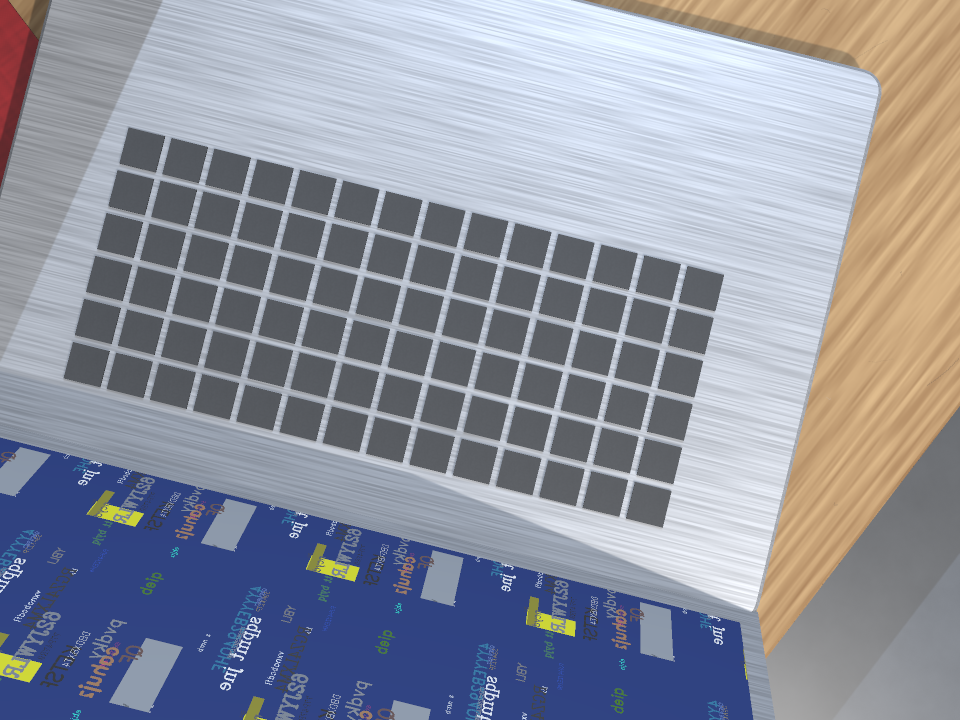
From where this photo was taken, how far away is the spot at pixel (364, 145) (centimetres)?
49.0 cm.
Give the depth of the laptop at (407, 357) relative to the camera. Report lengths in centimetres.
48.7 cm.
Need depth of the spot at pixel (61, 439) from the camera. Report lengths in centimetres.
48.7 cm.
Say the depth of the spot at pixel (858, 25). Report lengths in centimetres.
50.6 cm.
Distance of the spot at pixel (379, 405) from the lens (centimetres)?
48.6 cm.
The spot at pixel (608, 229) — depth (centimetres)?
48.9 cm.
